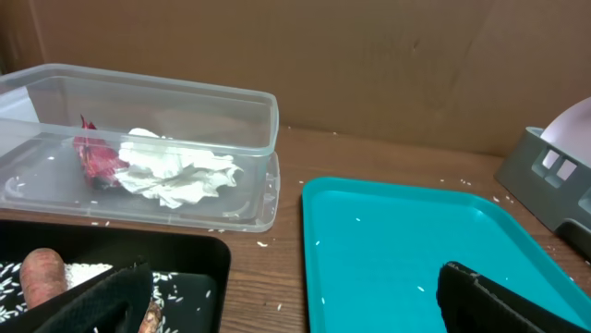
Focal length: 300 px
The gripper's remaining advance to be level with the white tissue at (x=175, y=175) is 21.6 centimeters.
In the pointing direction, the distance still to close between the jaws and the red wrapper is 21.0 centimeters.
Measured from the fingertips, the black rectangular plastic tray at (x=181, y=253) is 20.5 centimeters away.
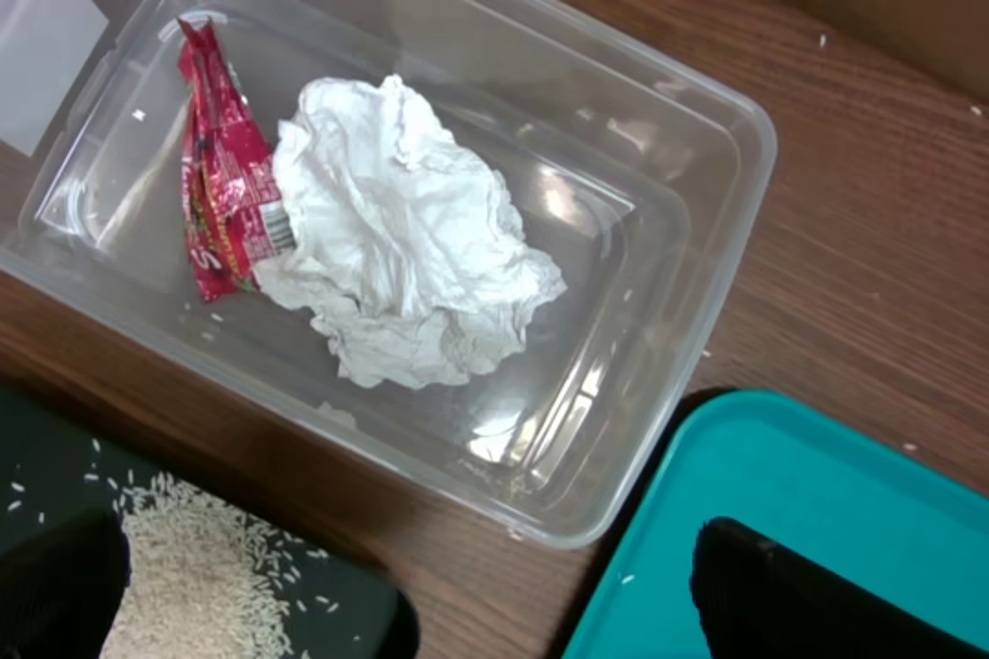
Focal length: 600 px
The gripper's remaining advance to be level with the white tissue is 20.0 centimeters.
In the pointing direction, the distance still to close between the jaws and the red wrapper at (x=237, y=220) is 22.0 centimeters.
